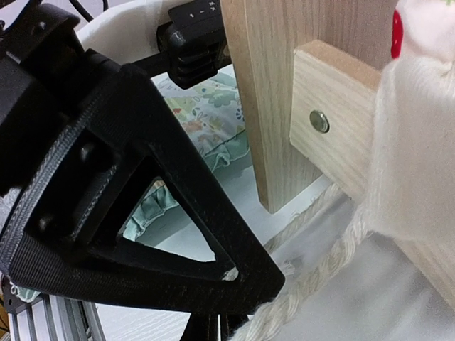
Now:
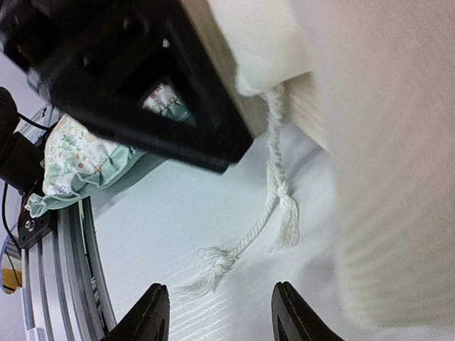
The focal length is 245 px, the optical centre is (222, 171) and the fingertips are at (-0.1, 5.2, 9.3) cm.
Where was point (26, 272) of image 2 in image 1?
[14, 332]
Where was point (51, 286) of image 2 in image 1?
out of view
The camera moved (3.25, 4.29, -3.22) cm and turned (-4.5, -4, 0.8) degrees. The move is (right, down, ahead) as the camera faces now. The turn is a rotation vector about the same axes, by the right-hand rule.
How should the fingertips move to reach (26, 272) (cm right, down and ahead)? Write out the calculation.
In image 1: (14, 332)
Lens distortion: too large to triangulate
Depth ≈ 19.4 cm
Right of the camera ≈ -21.7 cm
Down from the camera ≈ 11.2 cm
From the fingertips = (right, down, depth) - fingertips = (-21.7, 11.2, 19.4) - (-0.1, 5.2, 9.3) = (-21.6, 6.0, 10.1) cm
Is that point where the fingertips would close? no
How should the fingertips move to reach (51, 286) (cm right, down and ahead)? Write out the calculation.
In image 1: out of view, so can't triangulate
Depth ≈ 17.4 cm
Right of the camera ≈ -16.1 cm
Down from the camera ≈ 10.9 cm
From the fingertips = (right, down, depth) - fingertips = (-16.1, 10.9, 17.4) - (-0.1, 5.2, 9.3) = (-16.0, 5.7, 8.1) cm
Is that point where the fingertips would close? no
